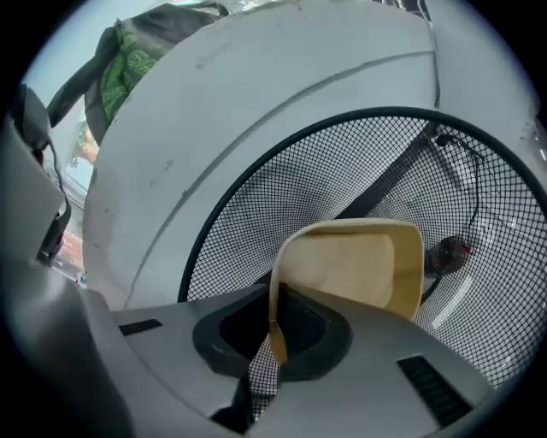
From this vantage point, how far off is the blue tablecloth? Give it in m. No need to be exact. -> I don't see the blue tablecloth anywhere in the frame.
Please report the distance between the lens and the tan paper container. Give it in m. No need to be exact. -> The camera is 0.12m from the tan paper container.
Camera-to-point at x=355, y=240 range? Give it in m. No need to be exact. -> About 0.12m.
